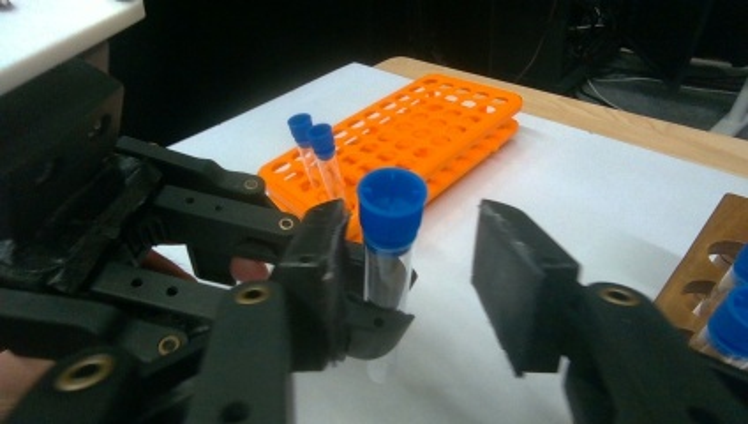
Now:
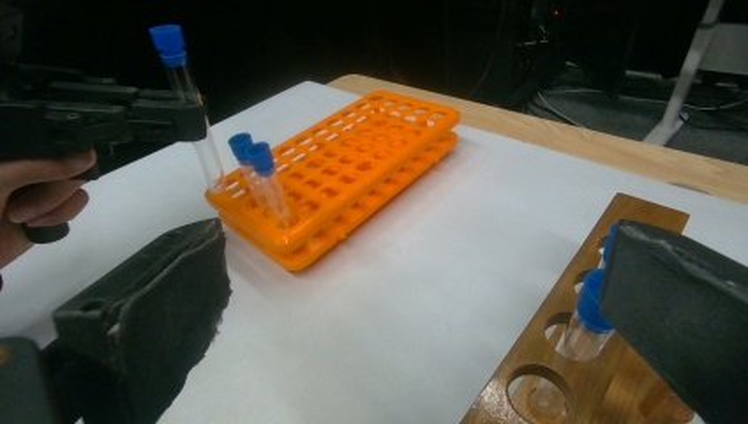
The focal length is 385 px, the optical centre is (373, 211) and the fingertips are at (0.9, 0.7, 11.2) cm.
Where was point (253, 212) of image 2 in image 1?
[305, 196]
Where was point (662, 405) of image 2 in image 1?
out of view
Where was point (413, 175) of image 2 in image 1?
[470, 164]
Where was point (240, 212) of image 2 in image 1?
[292, 195]
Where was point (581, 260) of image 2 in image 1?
[689, 268]
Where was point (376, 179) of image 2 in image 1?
[434, 167]
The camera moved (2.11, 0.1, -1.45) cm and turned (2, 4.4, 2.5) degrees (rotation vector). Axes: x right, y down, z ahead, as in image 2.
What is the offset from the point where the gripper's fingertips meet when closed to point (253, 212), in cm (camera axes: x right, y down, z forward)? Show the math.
In image 1: (305, 196)
Lens distortion: small
Corrected for the turn = (305, 196) rotated by (-2, -4.4, -2.5) degrees = (274, 213)
Shift in x = 274 − 253 = 21 px
Pixels from centre = 274 − 373 = -99 px
Depth = (focal length × move right − pixels from centre × move ahead) / shift = (385 × 2.11 − (-99) × (-1.45)) / 21 = (812.35 − 143.55) / 21 = 668.8 / 21 = 31.8 cm
Right of the camera = (x − centre x) × depth / focal length = (253 − 373) × 31.8 / 385 = -9.9 cm
Down from the camera = (y − centre y) × depth / focal length = (212 − 211) × 31.8 / 385 = 0.1 cm
Offset = (right, down, depth) − fingertips = (-9.9, 0.1, 31.8) − (0.9, 0.7, 11.2) = (-10.8, -0.6, 20.6) cm
Would closing now pinch that exact spot? no
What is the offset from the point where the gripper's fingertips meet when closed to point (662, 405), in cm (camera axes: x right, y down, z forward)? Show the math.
In image 1: out of view, so can't triangulate
Depth by eye ≈ 13.4 cm
Right of the camera = (x − centre x) × depth / focal length = (662 − 373) × 13.4 / 385 = 10.1 cm
Down from the camera = (y − centre y) × depth / focal length = (405 − 211) × 13.4 / 385 = 6.8 cm
Offset = (right, down, depth) − fingertips = (10.1, 6.8, 13.4) − (0.9, 0.7, 11.2) = (9.2, 6.1, 2.2) cm
Would closing now pinch that exact spot? no
